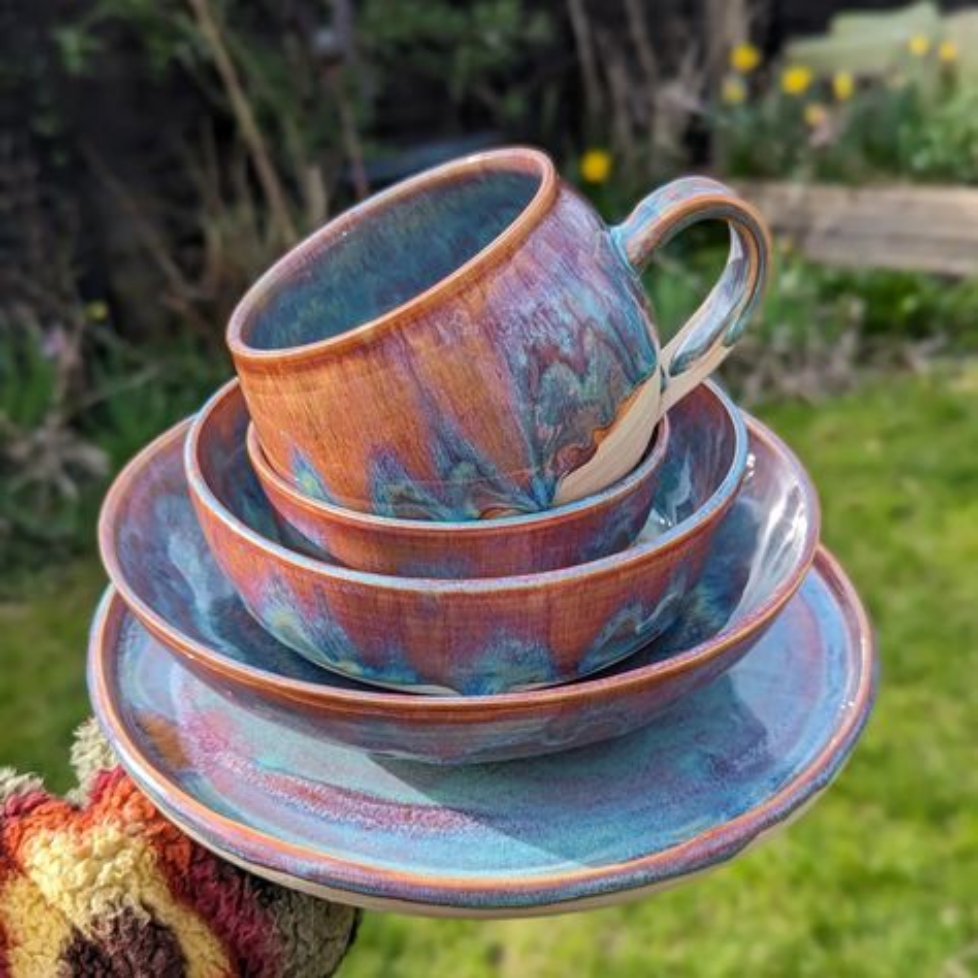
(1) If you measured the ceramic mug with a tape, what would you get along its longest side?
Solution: 6.0 in.
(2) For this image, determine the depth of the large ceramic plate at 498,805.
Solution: 20.4 in.
